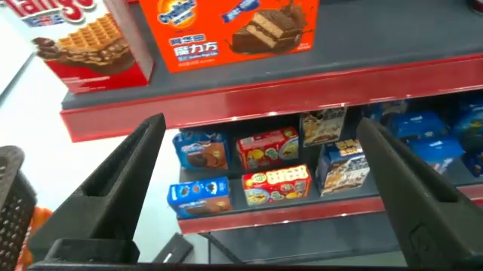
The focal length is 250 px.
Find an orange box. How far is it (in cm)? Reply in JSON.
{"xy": [226, 31], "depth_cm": 21.2}
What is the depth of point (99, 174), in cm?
8.5
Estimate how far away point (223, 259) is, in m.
0.85
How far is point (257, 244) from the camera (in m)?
0.85
